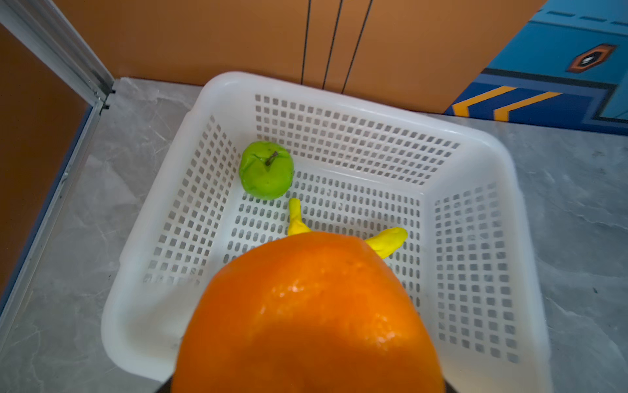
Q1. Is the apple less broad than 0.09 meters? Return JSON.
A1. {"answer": true}

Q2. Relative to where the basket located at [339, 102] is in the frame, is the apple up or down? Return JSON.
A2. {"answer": "down"}

